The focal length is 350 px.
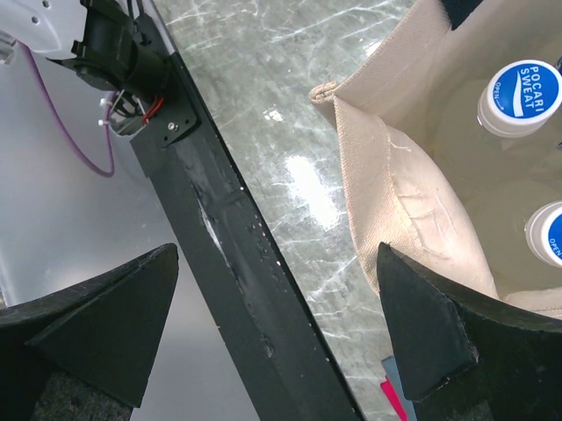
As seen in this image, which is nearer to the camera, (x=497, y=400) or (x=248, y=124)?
(x=497, y=400)

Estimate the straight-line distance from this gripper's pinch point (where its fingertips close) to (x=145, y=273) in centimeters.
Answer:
5.4

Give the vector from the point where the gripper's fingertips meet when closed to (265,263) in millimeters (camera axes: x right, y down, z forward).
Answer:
(-21, 48, 269)

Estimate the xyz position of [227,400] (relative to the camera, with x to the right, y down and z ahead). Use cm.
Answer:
(-7.5, 24.2, 43.2)

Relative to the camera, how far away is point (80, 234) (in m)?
0.542

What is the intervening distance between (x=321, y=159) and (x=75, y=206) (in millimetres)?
411

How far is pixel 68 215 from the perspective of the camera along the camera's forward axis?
553 mm

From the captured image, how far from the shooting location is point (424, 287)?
0.095 meters

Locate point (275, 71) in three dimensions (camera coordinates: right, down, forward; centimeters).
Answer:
(-1.5, -16.9, 42.5)

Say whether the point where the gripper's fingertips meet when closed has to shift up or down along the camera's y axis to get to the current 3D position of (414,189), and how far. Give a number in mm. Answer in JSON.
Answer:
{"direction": "up", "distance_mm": 27}

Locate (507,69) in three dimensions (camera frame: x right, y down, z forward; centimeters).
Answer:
(9.9, -6.2, 15.3)

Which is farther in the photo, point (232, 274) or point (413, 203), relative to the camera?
point (232, 274)

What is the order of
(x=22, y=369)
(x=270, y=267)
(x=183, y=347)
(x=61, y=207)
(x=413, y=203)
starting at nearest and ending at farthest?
1. (x=22, y=369)
2. (x=413, y=203)
3. (x=270, y=267)
4. (x=183, y=347)
5. (x=61, y=207)

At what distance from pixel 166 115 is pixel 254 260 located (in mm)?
235

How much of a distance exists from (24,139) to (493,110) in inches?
28.43

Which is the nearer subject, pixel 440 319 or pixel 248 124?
pixel 440 319

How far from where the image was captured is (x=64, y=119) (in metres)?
0.565

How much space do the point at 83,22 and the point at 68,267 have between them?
14.91 inches

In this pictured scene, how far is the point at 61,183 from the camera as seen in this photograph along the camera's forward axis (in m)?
0.563

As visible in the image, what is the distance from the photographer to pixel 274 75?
426 millimetres

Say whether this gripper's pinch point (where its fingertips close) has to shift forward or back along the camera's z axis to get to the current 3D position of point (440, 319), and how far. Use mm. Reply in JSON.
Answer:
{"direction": "back", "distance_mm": 65}

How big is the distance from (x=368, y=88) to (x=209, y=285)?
368mm

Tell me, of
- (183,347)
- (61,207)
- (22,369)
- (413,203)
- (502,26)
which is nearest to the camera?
(22,369)

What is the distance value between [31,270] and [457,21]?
0.698 m

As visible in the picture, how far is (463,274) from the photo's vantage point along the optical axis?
5.45 inches

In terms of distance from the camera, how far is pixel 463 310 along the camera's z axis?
0.249 feet

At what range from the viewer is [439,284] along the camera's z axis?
0.095 meters
